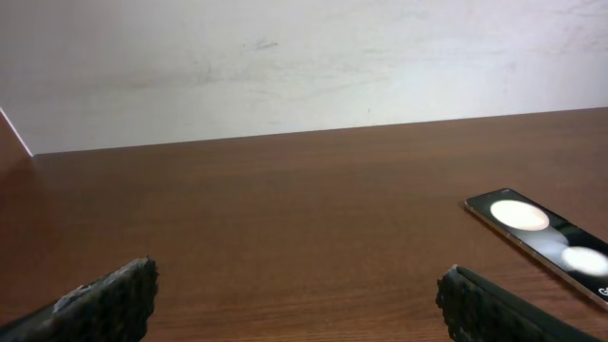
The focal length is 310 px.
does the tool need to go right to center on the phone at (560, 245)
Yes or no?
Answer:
Yes.
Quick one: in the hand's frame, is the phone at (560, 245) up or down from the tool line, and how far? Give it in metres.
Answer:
Down by 0.126 m.
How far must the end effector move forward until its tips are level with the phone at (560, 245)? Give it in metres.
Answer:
0.169 m.
